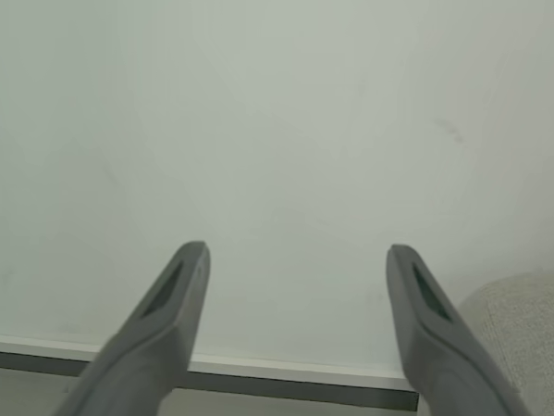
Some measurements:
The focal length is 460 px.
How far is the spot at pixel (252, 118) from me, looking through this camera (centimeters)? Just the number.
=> 54
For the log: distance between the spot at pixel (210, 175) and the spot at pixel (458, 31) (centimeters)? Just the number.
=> 33
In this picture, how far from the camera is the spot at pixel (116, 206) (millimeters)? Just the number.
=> 619
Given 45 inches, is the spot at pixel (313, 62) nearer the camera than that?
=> yep
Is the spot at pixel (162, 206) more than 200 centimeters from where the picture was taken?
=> nope
